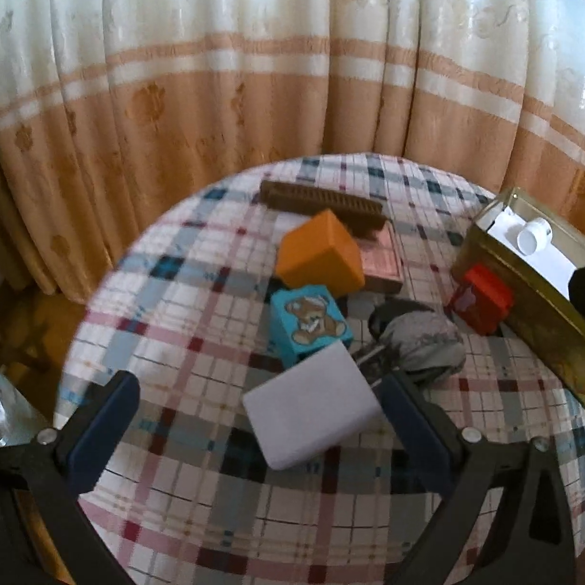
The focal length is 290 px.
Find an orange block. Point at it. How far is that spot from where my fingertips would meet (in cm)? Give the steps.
Where the fingertips would meet: pixel (258, 366), depth ~ 13.1 cm
Orange block: pixel (319, 253), depth ~ 15.5 cm
Forward = object depth - fingertip depth = 15.5 - 13.1 = 2.4 cm
Right of the fingertips ~ 3.3 cm
Down from the fingertips ~ -5.5 cm
Straight-line distance = sqrt(forward**2 + right**2 + down**2) = sqrt(2.4**2 + 3.3**2 + (-5.5)**2) = 6.8 cm
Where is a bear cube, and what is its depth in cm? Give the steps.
Pixel: (305, 318)
Opposite edges: (270, 334), (338, 308)
Span in the image = sqrt((338 - 270)**2 + (334 - 308)**2) = 73 px
True span ~ 3.8 cm
Distance = focal length * true span / span in the image = 290 * 3.8 / 73 = 15.1 cm
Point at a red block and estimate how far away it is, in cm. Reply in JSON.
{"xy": [481, 301], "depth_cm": 15.7}
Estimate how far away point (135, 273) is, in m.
0.196
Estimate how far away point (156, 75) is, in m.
0.397
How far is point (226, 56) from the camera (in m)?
0.320
